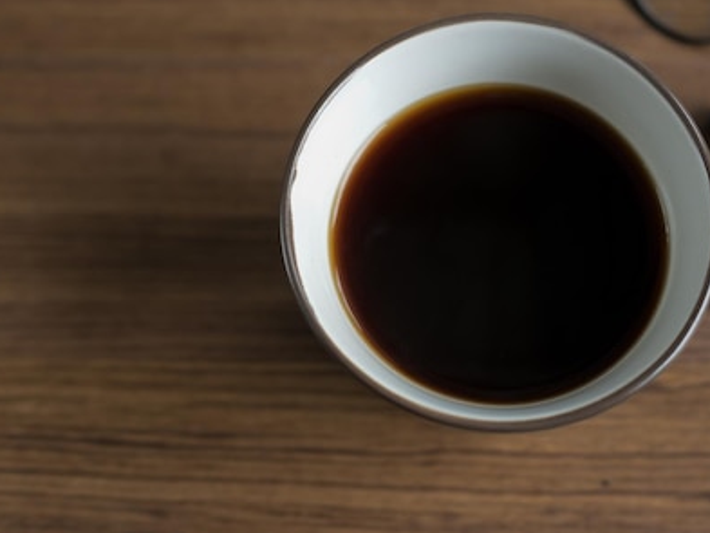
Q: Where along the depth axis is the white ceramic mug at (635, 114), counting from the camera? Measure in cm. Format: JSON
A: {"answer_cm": 32.4}
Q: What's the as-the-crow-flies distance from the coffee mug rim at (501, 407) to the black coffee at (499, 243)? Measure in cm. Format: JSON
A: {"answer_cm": 5.1}
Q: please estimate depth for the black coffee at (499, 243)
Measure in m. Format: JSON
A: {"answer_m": 0.335}
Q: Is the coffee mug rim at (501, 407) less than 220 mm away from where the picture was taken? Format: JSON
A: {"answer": false}
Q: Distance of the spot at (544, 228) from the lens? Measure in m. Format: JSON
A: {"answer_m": 0.337}
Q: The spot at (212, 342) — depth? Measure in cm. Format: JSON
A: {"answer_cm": 33.9}
